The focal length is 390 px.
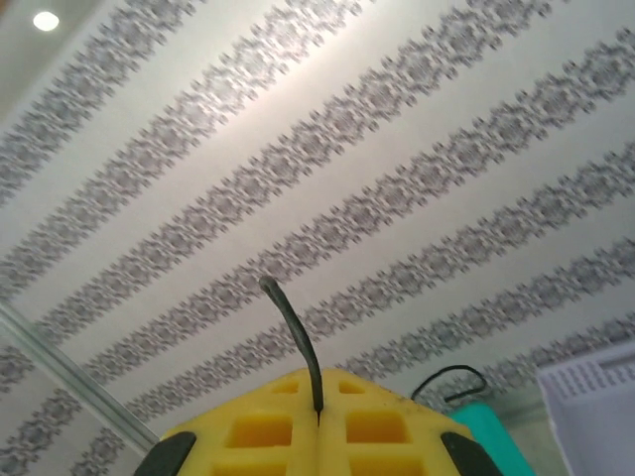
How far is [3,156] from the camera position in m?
0.67

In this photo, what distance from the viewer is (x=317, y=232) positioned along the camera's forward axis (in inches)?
25.08

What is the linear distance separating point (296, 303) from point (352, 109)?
34.9 cm

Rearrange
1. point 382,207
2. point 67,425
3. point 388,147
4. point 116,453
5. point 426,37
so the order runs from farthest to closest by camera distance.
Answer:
point 116,453
point 67,425
point 382,207
point 388,147
point 426,37

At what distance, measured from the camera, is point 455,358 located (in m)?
0.70

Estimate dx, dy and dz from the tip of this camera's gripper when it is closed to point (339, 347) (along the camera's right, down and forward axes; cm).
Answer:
(4.1, 16.3, 64.1)

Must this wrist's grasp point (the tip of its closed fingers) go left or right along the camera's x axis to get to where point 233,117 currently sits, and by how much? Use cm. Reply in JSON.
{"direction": "left", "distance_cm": 12.5}

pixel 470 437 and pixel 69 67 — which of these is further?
pixel 69 67

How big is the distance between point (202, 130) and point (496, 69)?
0.42m

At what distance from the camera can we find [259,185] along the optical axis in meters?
0.62

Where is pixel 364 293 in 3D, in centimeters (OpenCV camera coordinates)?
(8.1, 8.8, 67.4)

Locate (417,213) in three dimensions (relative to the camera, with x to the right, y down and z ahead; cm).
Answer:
(15.2, -4.4, 59.6)

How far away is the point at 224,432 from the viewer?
0.06 meters

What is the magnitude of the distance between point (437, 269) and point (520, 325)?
0.18 metres

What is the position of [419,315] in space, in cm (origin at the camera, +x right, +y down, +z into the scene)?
(17.6, 12.8, 67.7)

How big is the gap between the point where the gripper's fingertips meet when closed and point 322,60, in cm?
51.2

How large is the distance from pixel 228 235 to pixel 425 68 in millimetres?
396

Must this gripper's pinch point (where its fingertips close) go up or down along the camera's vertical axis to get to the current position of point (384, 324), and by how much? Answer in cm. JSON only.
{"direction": "down", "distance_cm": 11.2}

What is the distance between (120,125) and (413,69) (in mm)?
448

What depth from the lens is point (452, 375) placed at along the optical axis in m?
0.72

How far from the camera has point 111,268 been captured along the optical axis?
73.7 cm

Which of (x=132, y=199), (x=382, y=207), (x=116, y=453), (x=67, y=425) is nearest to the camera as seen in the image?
(x=382, y=207)

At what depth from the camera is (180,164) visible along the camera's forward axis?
0.62m

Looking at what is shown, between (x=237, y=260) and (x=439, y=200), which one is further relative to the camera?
(x=237, y=260)

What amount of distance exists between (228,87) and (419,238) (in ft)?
1.19

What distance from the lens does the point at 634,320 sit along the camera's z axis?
615 millimetres

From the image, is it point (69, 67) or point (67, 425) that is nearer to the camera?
point (69, 67)
